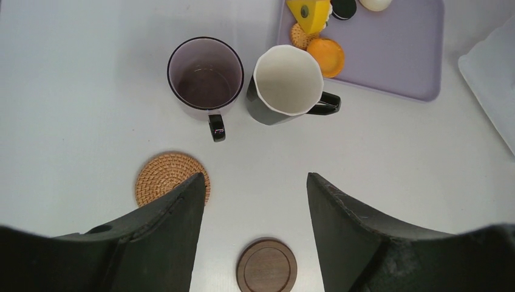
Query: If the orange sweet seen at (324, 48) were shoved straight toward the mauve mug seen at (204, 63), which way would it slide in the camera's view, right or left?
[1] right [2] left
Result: [2]
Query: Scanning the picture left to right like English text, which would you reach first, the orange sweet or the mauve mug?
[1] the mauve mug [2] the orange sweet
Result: [1]
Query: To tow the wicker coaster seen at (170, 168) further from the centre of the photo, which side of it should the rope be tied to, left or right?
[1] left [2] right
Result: [1]
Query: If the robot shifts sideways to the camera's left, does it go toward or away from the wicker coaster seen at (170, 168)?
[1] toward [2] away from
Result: [1]
